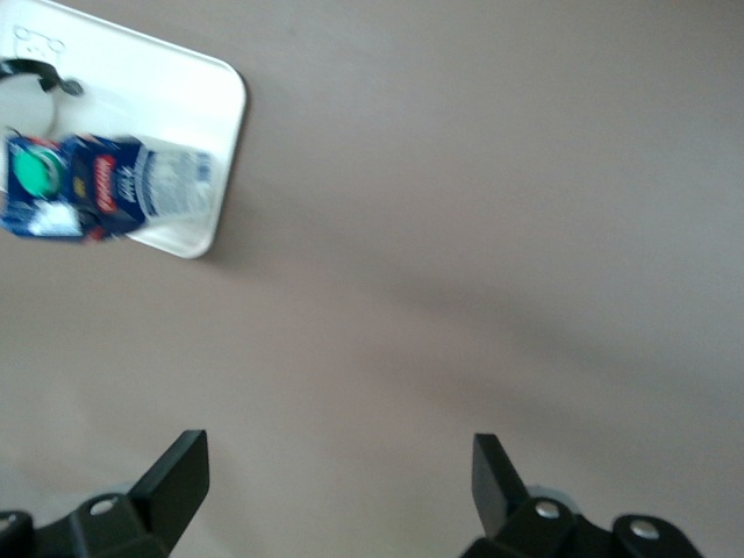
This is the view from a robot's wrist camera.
check: width of the green cap < 7.4 centimetres? Reply YES or NO. YES
